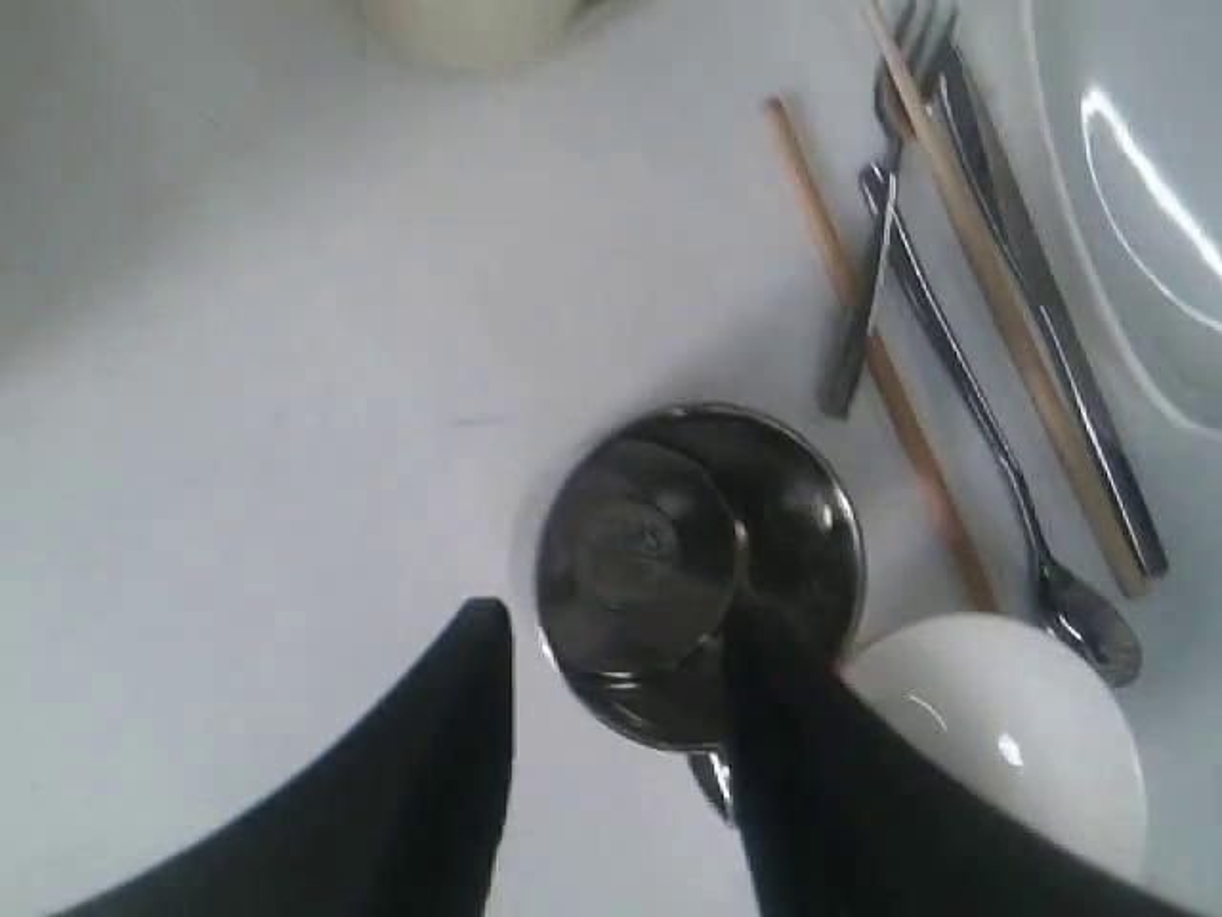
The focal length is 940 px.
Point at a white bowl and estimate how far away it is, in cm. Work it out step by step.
Location: (1016, 717)
Edges: (900, 630), (1146, 815)
Span in pixels = sqrt((1146 - 900)^2 + (815 - 630)^2) = 308 px
True span: about 8.7 cm
Depth = focal length * true span / span in pixels = 940 * 8.7 / 308 = 26.6 cm
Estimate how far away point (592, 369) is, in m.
0.304
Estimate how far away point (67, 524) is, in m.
0.265
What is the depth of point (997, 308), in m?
0.336
